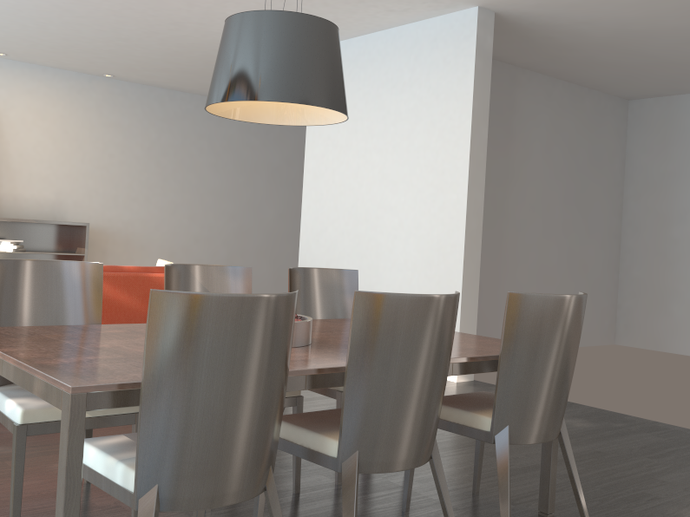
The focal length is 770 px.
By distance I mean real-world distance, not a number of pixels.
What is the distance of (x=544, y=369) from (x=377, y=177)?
4.52 metres

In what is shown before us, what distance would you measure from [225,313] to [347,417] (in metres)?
0.68

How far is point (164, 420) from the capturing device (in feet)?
6.46

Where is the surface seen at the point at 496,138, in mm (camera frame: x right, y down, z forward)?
(1619, -1293, 8308)

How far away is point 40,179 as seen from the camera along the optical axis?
31.9 feet

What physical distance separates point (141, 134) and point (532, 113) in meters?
5.31

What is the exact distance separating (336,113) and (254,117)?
365 mm

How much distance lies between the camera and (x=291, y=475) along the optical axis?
3.65 meters

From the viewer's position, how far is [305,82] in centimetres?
277

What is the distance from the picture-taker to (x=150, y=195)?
35.3ft

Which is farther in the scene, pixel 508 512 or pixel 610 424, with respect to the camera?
pixel 610 424

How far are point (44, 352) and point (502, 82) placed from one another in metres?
6.85

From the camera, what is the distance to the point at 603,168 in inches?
382

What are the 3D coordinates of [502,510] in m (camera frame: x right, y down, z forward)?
(0.58, 0.92, 2.88)

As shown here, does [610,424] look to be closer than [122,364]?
No

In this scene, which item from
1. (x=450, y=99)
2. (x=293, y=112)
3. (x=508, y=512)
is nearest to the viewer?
(x=508, y=512)

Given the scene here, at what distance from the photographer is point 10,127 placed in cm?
945

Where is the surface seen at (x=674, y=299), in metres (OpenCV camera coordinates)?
(3.99, 0.49, 9.51)

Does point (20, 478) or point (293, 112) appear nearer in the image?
point (20, 478)

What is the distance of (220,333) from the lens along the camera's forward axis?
1.96m

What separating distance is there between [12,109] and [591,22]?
22.6 ft

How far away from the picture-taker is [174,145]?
11.0 metres

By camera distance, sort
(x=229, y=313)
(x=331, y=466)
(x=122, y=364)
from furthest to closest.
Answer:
(x=331, y=466)
(x=122, y=364)
(x=229, y=313)
